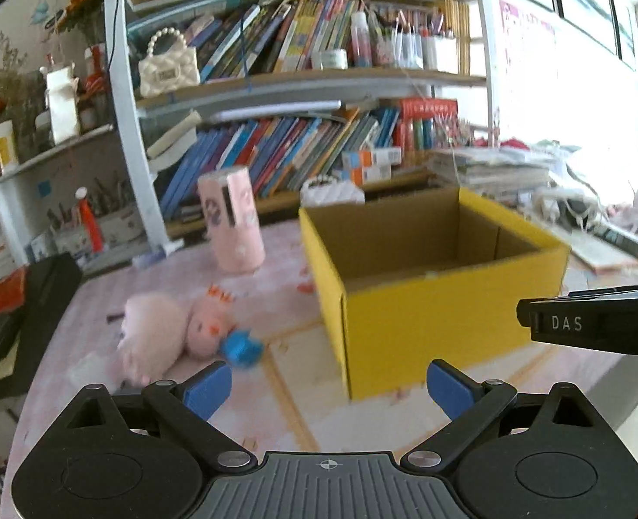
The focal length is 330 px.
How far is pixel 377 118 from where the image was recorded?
0.819 meters

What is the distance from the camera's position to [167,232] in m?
0.662

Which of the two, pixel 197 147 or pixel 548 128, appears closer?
pixel 197 147

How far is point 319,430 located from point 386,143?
2.518ft

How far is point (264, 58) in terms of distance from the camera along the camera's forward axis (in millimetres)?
653

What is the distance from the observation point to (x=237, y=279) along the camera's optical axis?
0.508 meters

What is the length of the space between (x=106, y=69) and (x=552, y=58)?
1920 millimetres

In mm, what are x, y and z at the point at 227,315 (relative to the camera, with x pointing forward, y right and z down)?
(369, -108, 65)

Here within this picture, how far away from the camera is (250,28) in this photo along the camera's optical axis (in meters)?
0.590

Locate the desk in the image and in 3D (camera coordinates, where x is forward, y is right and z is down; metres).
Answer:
[285, 402], at (0.285, -0.032, 0.134)

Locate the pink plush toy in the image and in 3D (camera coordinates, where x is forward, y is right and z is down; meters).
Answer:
(172,333), at (0.328, -0.164, 0.079)

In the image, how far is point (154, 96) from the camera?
20.97 inches

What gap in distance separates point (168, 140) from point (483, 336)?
2.228ft

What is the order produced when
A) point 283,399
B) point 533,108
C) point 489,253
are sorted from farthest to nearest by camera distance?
1. point 533,108
2. point 489,253
3. point 283,399

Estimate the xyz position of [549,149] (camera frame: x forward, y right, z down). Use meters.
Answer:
(1.195, 1.081, -0.553)

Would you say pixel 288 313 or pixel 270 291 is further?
pixel 270 291

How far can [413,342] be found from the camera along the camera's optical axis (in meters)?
0.254

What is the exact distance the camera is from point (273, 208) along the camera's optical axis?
73.9cm

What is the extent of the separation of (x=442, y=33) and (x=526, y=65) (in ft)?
2.878
